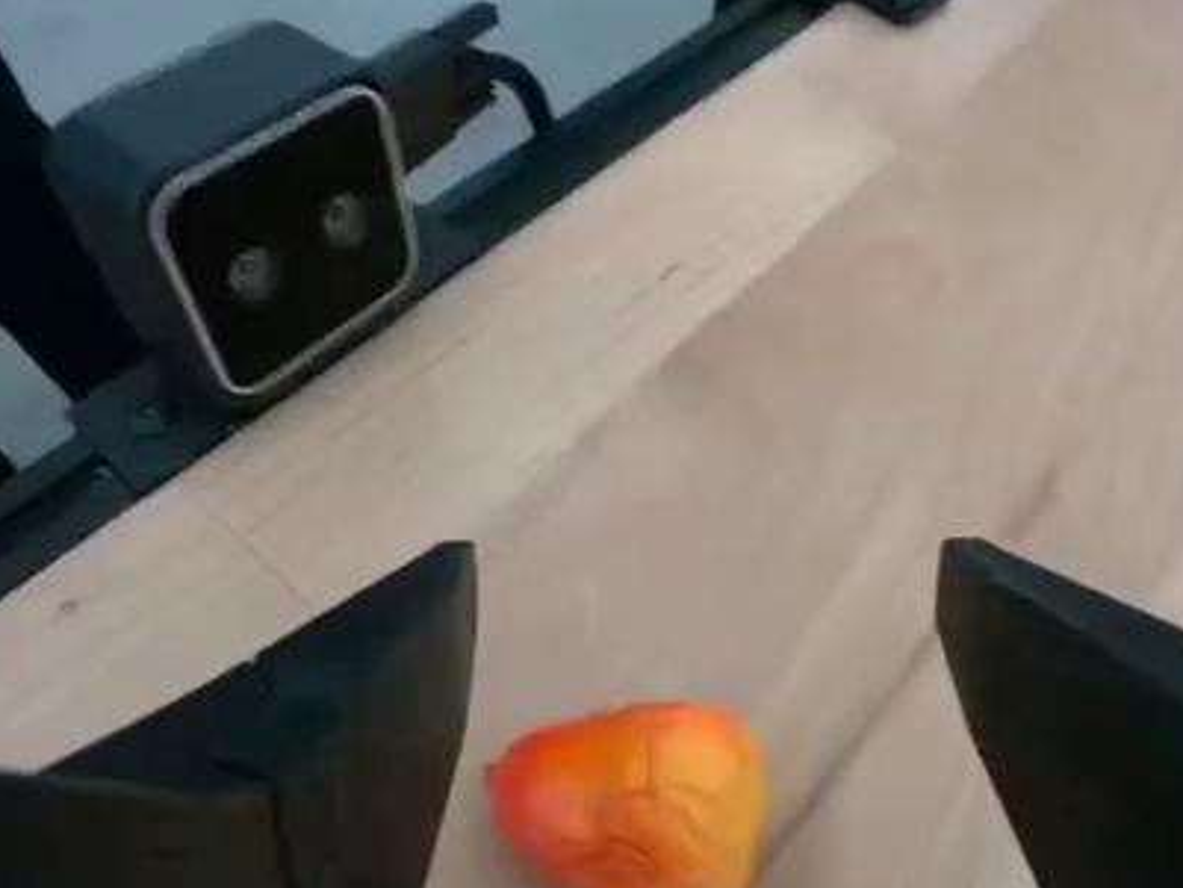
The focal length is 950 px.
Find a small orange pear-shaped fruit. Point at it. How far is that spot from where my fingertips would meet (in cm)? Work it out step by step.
Where the fingertips would meet: at (704, 576), depth ≈ 10.9 cm
Small orange pear-shaped fruit: at (629, 783), depth ≈ 11.5 cm
Forward = object depth - fingertip depth = 11.5 - 10.9 = 0.6 cm
Right of the fingertips ≈ -0.8 cm
Down from the fingertips ≈ 2.6 cm
Straight-line distance = √(forward² + right² + down²) = √(0.6² + (-0.8)² + 2.6²) = 2.8 cm
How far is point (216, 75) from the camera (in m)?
0.141
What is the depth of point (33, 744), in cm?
13.5
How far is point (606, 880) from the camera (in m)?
0.116
